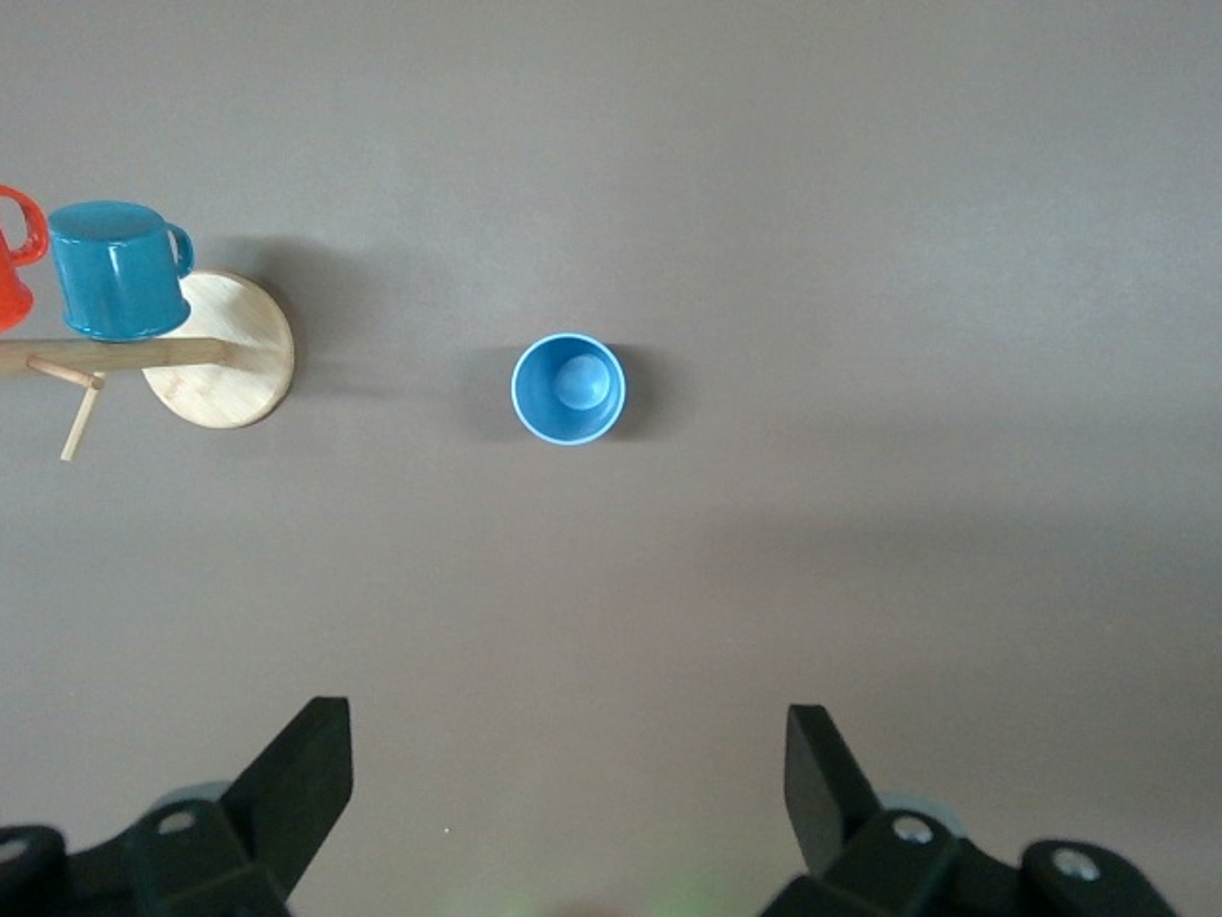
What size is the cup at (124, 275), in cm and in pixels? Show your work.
Physical size ≈ 8.9 cm
Edge pixels: (117, 203), (132, 339)
Size in pixels = √((132 - 117)² + (339 - 203)²) = 137 px
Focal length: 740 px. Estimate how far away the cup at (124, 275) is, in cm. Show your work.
Distance from the camera = focal length × physical size / size in pixels = 740 × 8.9 / 137 = 48.1 cm
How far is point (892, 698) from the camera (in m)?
0.655
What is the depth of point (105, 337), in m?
0.481
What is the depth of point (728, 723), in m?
0.665
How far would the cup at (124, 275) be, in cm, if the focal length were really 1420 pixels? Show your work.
Distance from the camera = focal length × physical size / size in pixels = 1420 × 8.9 / 137 = 92.2 cm
